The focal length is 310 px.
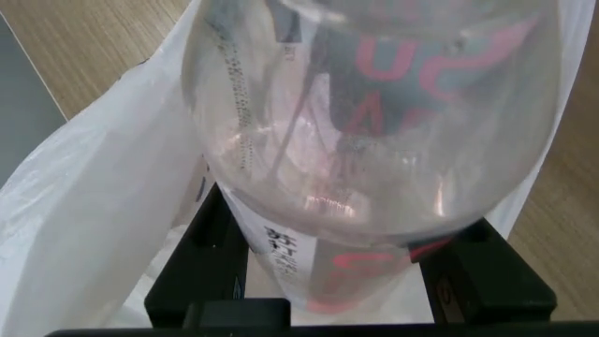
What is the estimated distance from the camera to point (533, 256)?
0.614 ft

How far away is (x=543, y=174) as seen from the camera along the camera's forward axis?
0.21 m

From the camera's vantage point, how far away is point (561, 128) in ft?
0.72

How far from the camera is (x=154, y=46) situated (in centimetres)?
21.4

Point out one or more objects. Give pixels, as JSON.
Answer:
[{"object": "bottle", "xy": [374, 139]}]
